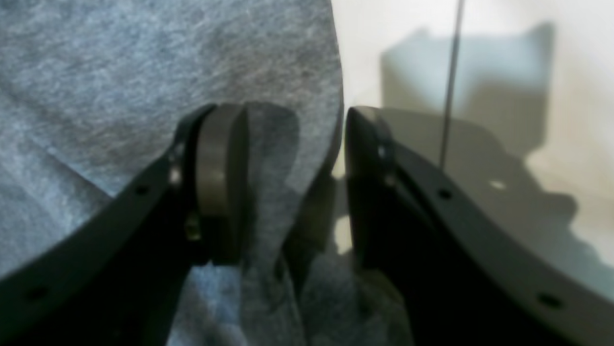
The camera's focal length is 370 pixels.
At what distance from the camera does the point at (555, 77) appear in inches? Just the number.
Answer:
3.3
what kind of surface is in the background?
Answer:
a pale, smooth surface with a dark line across it
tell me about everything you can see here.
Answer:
two dark gripper fingers are closed in on the edge of a piece of grey, heathered fabric, which is bunched into folds near the bottom. the fabric covers the left side, and a pale surface with a thin dark line shows on the right. soft shadows fall across that pale surface.
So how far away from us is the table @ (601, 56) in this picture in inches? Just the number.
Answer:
3.2
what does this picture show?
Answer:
a close-up of a dark two-fingered gripper at the edge of some crumpled grey cloth on a light surface.
